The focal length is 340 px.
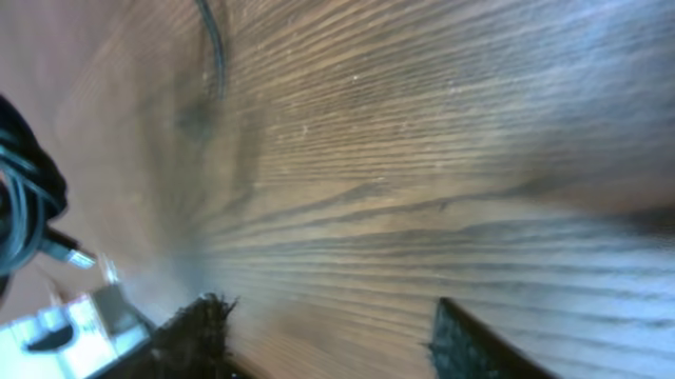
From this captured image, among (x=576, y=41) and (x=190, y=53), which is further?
(x=190, y=53)

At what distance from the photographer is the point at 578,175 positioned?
0.330 ft

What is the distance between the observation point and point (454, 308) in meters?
0.083

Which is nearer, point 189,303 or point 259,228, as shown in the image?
point 259,228

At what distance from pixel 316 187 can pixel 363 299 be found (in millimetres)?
67

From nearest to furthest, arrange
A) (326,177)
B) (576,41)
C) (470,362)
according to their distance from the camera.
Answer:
(470,362) → (576,41) → (326,177)

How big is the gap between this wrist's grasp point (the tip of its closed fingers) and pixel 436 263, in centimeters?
6.8

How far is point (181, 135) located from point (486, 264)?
0.816 feet

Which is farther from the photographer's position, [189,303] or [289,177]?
[189,303]

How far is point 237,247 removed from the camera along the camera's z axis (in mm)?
278

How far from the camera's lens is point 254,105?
20.0cm

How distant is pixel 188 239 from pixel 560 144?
13.46 inches

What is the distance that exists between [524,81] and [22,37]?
862 millimetres

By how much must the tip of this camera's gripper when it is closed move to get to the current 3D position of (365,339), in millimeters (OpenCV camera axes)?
(18, 54, 105)

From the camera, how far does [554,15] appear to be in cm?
9.2

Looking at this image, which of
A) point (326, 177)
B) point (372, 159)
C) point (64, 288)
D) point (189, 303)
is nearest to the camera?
point (372, 159)

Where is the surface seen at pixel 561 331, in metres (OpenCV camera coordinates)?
(0.080, 0.050, 0.119)

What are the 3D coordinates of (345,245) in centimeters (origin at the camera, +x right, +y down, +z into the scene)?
(0.6, 3.1, 18.5)

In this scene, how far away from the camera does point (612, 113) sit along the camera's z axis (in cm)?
9.1

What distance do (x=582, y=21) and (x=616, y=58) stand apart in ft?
0.042

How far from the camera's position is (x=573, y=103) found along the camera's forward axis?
3.78 inches

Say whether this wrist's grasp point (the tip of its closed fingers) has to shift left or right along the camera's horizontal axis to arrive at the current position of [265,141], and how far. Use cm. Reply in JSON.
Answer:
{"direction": "left", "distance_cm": 4.1}

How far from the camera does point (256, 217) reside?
24.1 cm

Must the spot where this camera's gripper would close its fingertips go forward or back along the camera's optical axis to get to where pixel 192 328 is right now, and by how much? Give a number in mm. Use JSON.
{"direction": "back", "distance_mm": 23}

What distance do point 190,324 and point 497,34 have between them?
4.53 inches

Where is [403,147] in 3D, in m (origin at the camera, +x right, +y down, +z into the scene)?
(0.028, -0.016, 0.139)

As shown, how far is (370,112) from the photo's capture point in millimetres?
145
